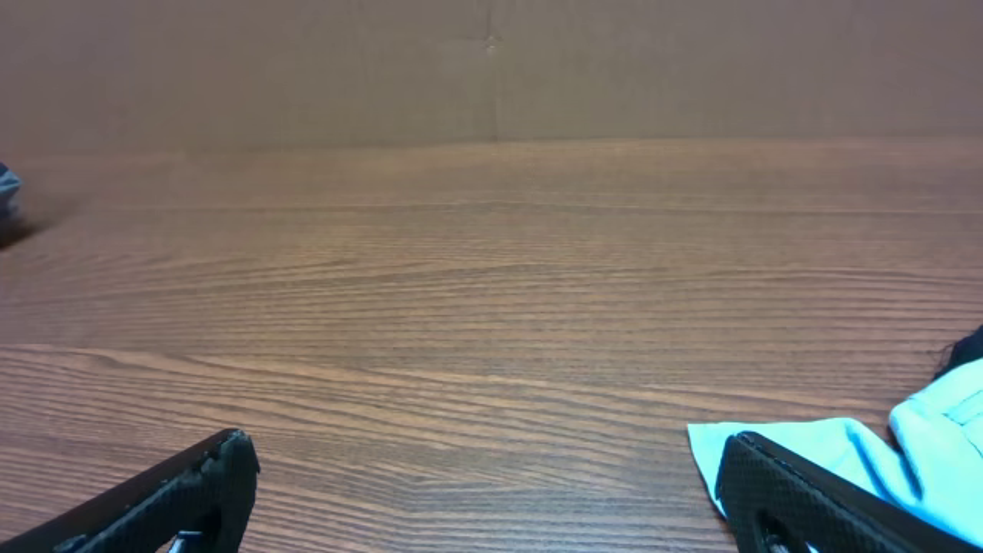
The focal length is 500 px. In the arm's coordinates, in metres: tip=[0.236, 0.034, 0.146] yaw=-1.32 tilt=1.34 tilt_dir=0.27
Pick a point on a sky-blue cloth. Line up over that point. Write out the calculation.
Sky-blue cloth: at (923, 476)
Going straight down, the gripper lands: below the image
Error right in the image ≈ 0.187 m
Error up in the image ≈ 0.070 m
Image right, in the arm's axes = (cos(yaw), sin(yaw)) = (cos(-1.32), sin(-1.32)) = (0.248, -0.969)
Image up, in the arm's axes = (-sin(yaw), cos(yaw)) = (0.969, 0.248)
Move = error right × image right + error up × image up = 0.187 × (0.248, -0.969) + 0.070 × (0.969, 0.248) = (0.114, -0.164) m
New position = tip + move = (0.236, 0.034) + (0.114, -0.164) = (0.350, -0.130) m
Distance to move = √(0.114² + (-0.164)²) = 0.200 m
Lined up before moving (within 0.02 m)? 0.200 ≥ 0.02, so no
